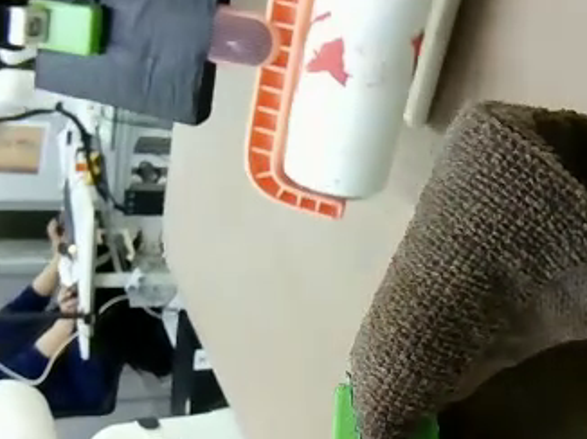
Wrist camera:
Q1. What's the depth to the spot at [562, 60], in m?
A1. Approximately 0.228 m.

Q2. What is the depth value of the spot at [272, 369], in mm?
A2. Looks like 480 mm.

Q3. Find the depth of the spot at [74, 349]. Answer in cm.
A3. Around 239.6 cm.

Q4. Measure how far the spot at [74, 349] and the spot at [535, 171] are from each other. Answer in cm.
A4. They're about 249.3 cm apart.

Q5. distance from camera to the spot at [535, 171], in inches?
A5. That's 4.8 in.

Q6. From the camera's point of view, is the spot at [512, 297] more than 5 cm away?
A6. yes

